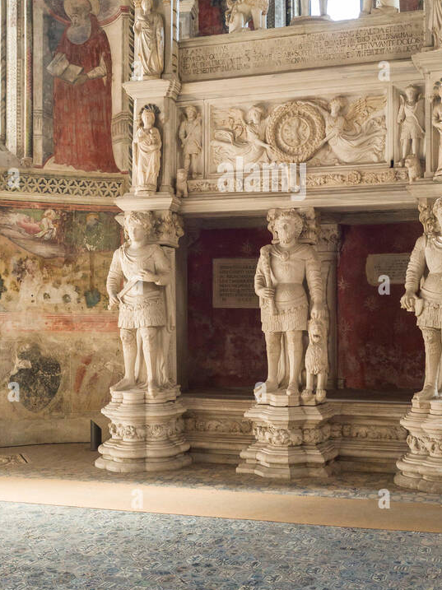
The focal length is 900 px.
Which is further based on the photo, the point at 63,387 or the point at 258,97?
the point at 63,387

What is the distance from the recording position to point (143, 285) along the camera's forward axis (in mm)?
10299

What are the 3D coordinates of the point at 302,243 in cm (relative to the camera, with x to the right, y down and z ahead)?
(92, -59, 1005)

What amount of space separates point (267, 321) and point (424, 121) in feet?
9.14

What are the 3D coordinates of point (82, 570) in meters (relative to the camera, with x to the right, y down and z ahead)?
(-0.94, 1.88, 6.41)

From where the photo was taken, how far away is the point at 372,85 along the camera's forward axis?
9.78 m

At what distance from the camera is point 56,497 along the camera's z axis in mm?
8988

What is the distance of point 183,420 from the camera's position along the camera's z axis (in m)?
10.9

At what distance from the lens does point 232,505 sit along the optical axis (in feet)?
27.9

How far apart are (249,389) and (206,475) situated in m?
1.96

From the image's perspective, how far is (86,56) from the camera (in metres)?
13.1

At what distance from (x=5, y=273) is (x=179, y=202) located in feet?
10.5

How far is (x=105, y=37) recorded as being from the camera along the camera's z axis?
43.3 ft

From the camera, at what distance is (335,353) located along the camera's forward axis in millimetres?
11530

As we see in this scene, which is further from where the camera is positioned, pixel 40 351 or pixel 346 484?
pixel 40 351

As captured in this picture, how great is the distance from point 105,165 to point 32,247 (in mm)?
1631

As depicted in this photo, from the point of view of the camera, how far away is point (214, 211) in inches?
412

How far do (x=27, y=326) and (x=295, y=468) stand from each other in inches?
182

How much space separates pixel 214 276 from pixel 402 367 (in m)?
2.79

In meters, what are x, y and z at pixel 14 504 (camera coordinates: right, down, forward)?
(-1.92, 1.94, 8.65)
